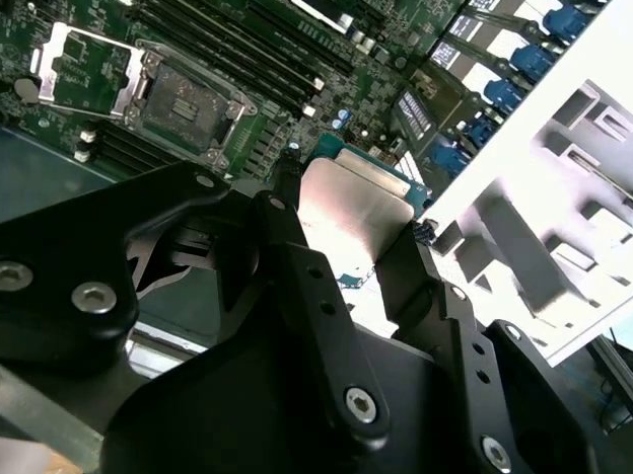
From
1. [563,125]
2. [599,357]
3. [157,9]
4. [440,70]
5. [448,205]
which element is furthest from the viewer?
[599,357]

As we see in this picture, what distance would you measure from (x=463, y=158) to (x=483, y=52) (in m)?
0.062

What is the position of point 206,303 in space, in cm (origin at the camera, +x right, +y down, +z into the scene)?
(-8.4, 5.1, 30.6)

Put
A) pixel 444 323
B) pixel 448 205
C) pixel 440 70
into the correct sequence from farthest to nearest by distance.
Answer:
pixel 440 70 → pixel 448 205 → pixel 444 323

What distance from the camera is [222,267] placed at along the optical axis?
0.354 feet

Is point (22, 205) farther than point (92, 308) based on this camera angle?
Yes

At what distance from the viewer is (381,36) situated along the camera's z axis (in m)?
0.294

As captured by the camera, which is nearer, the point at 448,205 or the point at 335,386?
the point at 335,386

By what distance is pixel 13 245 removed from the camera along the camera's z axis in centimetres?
6.5

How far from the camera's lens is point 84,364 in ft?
0.201

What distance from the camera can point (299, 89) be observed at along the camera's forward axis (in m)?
0.319

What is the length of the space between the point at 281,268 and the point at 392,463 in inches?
1.61

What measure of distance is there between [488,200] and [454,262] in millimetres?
82

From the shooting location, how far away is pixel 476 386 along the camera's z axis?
8.0 cm

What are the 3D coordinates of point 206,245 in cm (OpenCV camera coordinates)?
(-2.8, 0.2, 10.3)

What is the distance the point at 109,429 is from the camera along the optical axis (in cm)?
5.5

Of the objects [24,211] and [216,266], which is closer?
[216,266]

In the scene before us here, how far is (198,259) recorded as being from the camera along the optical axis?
10.4 cm

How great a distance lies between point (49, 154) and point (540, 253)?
418 mm

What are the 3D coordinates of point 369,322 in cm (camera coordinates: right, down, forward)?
(6.5, 10.4, 49.1)

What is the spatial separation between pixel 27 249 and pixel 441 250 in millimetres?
357

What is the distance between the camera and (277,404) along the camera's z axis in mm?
65

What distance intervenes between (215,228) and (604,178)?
0.400 meters
